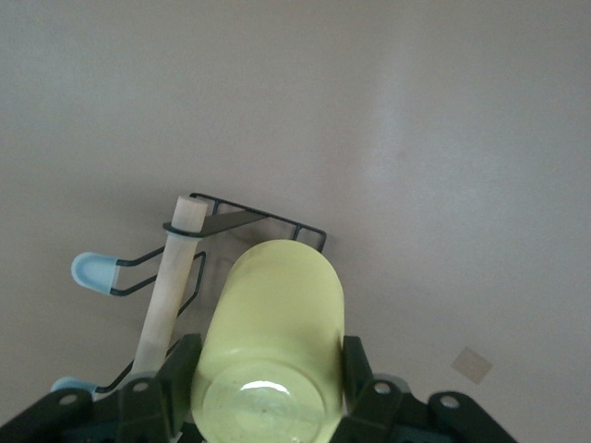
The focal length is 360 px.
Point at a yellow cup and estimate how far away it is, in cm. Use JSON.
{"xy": [268, 383], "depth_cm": 12.5}
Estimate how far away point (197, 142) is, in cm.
33.5
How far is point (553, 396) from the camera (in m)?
0.32
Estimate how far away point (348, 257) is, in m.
0.33
